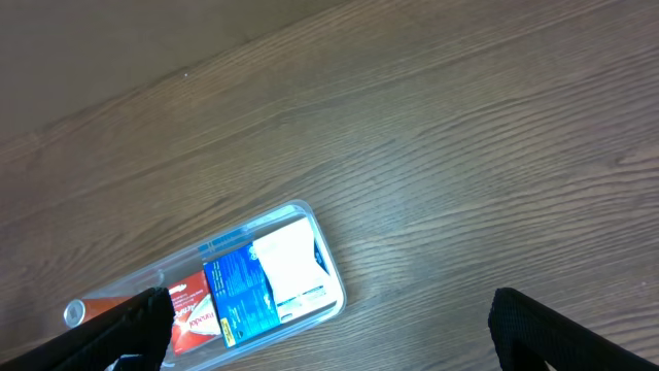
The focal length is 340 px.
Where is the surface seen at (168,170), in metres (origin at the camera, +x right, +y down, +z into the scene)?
(-0.258, -0.022, 0.542)

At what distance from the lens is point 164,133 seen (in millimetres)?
562

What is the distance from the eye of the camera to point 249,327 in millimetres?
418

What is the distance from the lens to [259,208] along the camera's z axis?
49.2 centimetres

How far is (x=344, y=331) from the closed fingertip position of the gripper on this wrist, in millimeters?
367

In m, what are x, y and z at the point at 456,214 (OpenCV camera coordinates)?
(0.168, 0.039, 0.430)

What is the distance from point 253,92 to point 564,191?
1.511 ft

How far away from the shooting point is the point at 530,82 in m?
0.448

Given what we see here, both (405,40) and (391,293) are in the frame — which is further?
(405,40)

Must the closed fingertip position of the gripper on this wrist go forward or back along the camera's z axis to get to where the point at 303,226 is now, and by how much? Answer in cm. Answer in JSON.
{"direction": "forward", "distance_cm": 33.1}

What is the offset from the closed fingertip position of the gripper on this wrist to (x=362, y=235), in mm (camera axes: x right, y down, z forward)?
(49, 34, 356)

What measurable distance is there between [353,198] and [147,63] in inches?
16.35

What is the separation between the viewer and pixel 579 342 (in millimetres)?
62

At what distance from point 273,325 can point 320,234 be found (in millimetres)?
125

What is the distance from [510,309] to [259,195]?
43.8 cm

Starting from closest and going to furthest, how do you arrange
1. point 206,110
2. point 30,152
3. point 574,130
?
point 574,130 → point 206,110 → point 30,152

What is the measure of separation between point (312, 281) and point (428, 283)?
0.480 feet

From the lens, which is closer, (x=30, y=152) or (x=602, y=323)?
(x=602, y=323)

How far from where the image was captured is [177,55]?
558 millimetres

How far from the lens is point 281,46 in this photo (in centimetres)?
55.1

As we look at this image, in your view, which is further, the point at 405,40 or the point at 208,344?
the point at 405,40

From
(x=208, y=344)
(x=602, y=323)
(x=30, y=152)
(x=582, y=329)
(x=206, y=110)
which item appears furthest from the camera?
(x=30, y=152)

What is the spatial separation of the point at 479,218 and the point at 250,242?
0.297 m

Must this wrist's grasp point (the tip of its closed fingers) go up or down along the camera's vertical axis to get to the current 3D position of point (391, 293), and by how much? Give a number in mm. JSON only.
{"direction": "down", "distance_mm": 104}

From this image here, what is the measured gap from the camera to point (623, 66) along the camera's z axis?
1.402 ft

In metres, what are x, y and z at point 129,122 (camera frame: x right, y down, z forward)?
(-0.348, -0.109, 0.585)

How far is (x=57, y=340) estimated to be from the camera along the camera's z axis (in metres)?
0.064
